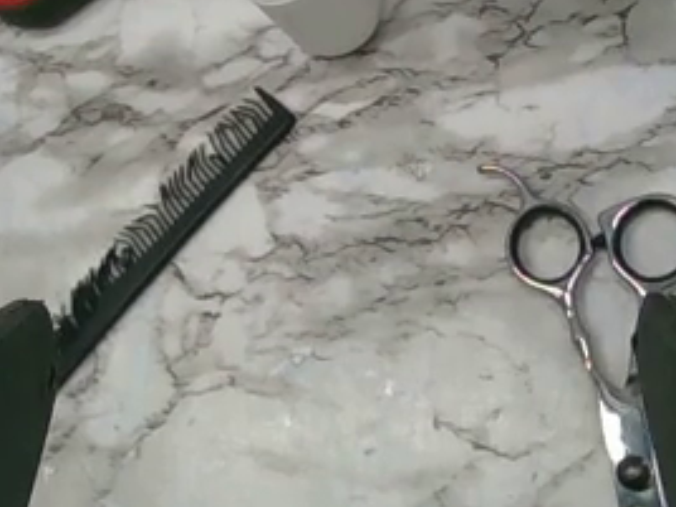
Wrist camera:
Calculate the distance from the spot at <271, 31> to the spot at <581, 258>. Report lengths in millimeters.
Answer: 145 mm
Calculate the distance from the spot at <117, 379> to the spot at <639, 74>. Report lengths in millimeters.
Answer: 197 mm
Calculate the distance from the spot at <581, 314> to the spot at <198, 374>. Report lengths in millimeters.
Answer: 127 mm
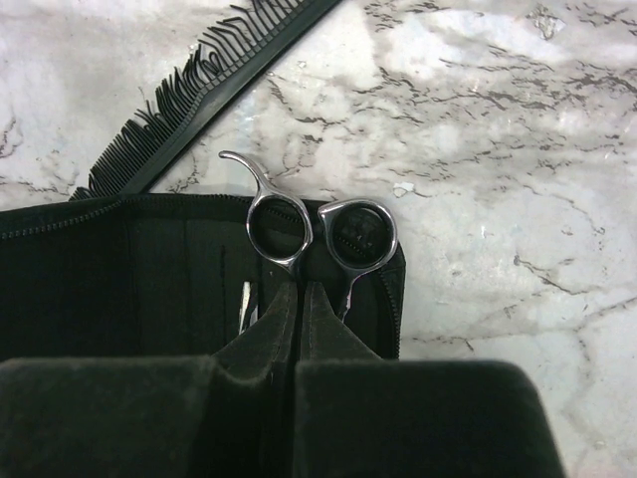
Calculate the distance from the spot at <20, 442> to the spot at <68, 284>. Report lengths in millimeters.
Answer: 140 mm
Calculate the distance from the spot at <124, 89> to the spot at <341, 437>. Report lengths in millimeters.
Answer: 158 mm
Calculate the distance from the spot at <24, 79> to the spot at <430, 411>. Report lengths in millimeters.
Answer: 190 mm
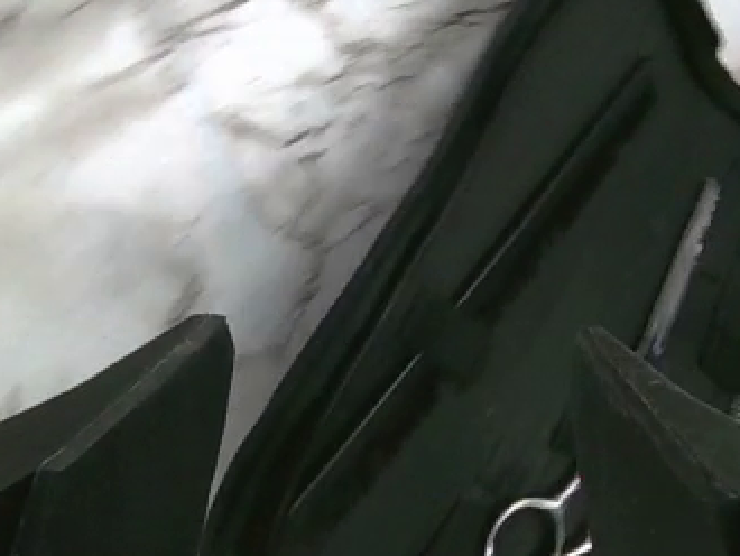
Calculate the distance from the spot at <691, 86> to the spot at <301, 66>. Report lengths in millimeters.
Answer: 131 mm
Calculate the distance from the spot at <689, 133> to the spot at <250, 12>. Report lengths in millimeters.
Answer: 148 mm
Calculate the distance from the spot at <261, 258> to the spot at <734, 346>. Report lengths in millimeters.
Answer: 165 mm
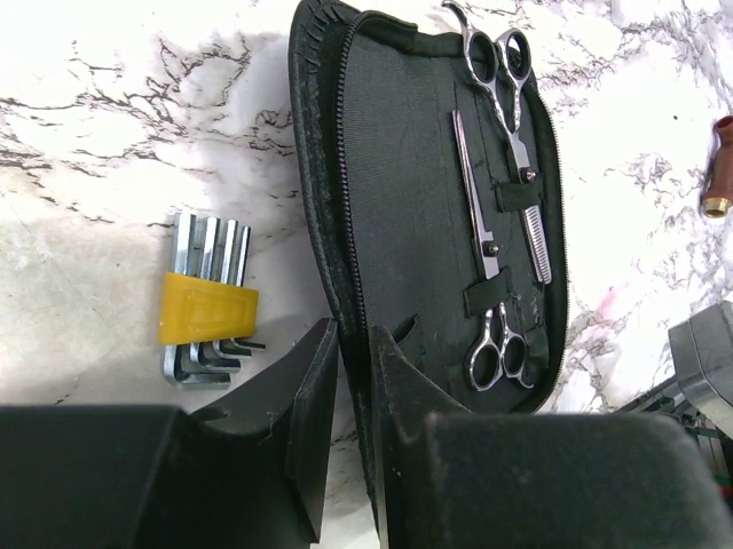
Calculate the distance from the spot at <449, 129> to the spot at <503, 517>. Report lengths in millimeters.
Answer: 212 mm
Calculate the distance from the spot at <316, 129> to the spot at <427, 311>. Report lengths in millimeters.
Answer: 100 mm
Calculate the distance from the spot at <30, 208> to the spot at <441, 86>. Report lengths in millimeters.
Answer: 174 mm
